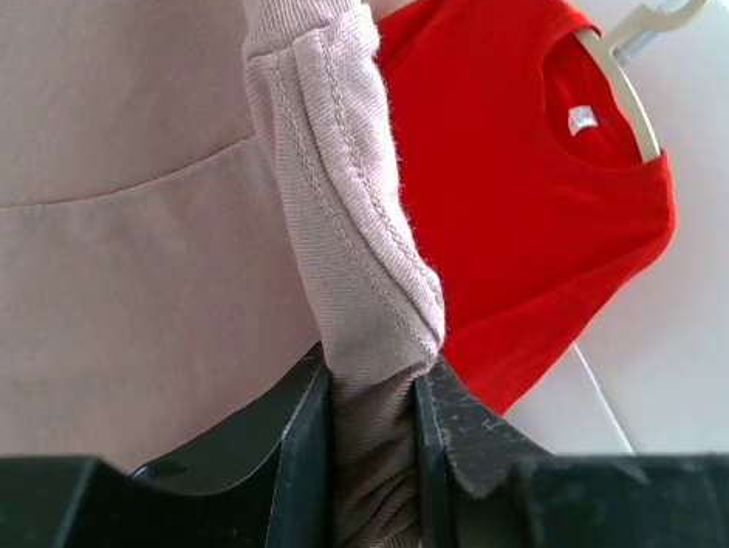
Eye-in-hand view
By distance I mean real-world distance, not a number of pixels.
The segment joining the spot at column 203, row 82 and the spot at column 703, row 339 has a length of 27.0 inches.
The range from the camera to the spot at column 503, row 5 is 26.3 inches.
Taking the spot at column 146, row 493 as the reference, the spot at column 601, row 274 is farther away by 20.1 inches.
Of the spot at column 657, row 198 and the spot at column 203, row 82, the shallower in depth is the spot at column 203, row 82.
